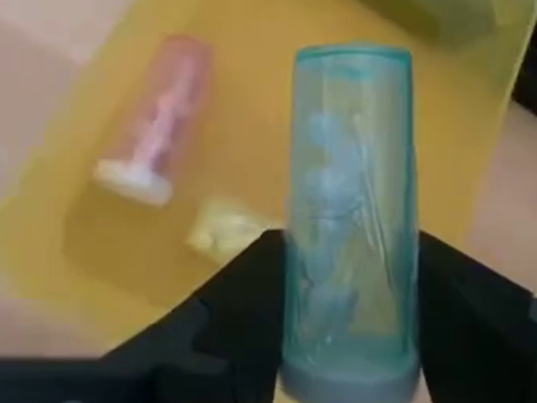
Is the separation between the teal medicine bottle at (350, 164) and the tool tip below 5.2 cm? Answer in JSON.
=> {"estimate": true}
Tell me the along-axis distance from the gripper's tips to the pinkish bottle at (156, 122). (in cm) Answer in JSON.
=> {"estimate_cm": 8.6}
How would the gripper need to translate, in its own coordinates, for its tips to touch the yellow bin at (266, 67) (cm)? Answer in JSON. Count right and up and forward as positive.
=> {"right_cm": -2.4, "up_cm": 2.2, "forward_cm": 13.1}
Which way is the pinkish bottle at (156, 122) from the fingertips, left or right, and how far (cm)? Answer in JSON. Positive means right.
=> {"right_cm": -6.2}
